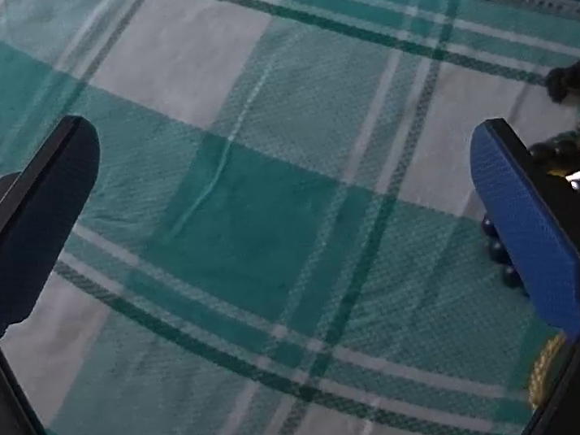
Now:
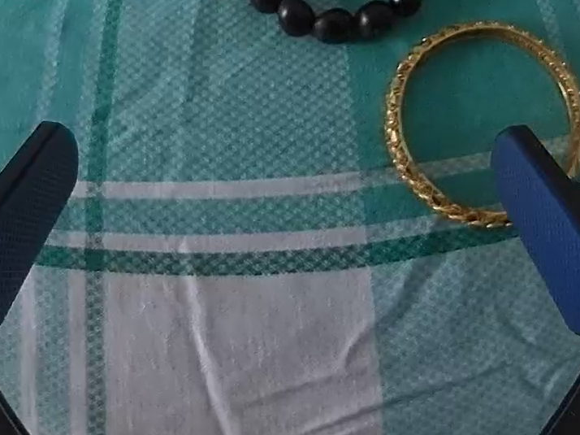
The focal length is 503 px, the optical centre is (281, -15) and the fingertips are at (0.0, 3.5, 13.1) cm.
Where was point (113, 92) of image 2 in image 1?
[364, 284]
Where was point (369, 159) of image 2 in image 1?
[514, 381]
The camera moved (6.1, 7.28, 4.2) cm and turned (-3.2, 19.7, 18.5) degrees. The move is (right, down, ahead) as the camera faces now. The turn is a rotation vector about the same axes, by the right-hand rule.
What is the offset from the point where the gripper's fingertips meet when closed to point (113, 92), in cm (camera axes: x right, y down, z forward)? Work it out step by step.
Match in image 1: (364, 284)
Lens distortion: too large to triangulate
Depth ~ 15.3 cm
Right of the camera ~ -5.4 cm
Down from the camera ~ 3.4 cm
Offset = (right, down, depth) - fingertips = (-5.4, 3.4, 15.3) - (0.0, 3.5, 13.1) = (-5.4, -0.1, 2.2) cm
Would closing now pinch that exact spot? no
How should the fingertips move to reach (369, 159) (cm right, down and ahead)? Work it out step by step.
Match in image 1: (514, 381)
Lens distortion: too large to triangulate
Depth ~ 13.9 cm
Right of the camera ~ 2.5 cm
Down from the camera ~ 5.1 cm
Offset = (right, down, depth) - fingertips = (2.5, 5.1, 13.9) - (0.0, 3.5, 13.1) = (2.5, 1.6, 0.8) cm
Would closing now pinch that exact spot? maybe
